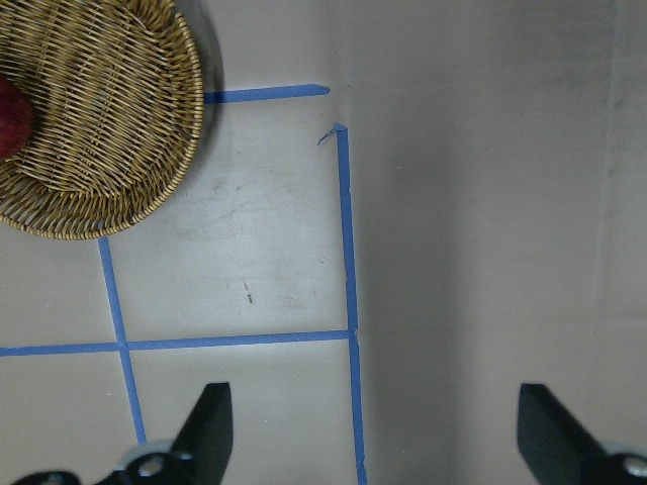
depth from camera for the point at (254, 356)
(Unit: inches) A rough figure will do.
19 in
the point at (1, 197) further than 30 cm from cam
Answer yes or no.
yes
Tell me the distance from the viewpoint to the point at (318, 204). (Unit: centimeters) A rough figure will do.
44 cm
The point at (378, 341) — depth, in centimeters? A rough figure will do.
47 cm
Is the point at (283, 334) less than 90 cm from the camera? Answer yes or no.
yes
